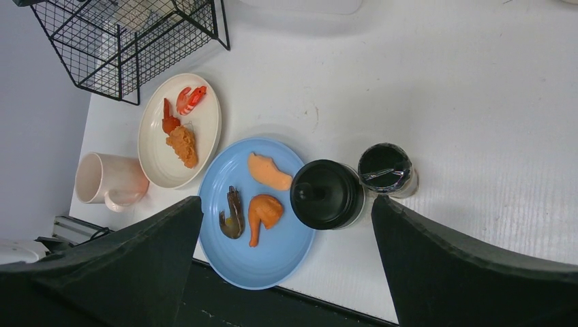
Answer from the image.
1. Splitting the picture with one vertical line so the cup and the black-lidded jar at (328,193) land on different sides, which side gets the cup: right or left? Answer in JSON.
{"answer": "left"}
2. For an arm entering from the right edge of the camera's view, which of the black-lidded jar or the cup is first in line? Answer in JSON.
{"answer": "the black-lidded jar"}
